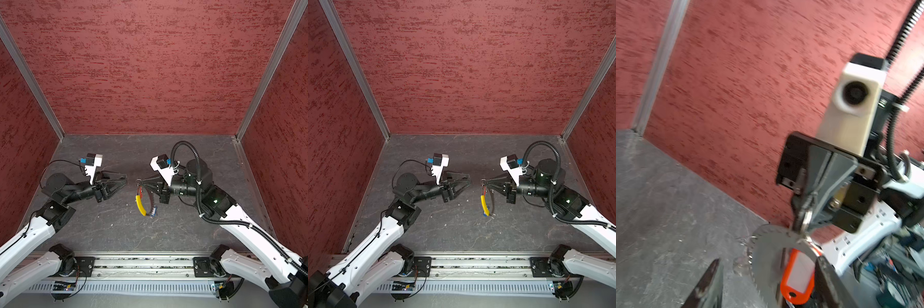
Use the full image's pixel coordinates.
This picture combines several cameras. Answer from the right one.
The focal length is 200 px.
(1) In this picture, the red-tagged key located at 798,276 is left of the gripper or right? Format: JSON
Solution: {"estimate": "right"}
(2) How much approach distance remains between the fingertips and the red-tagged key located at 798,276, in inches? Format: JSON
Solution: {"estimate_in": 1.2}
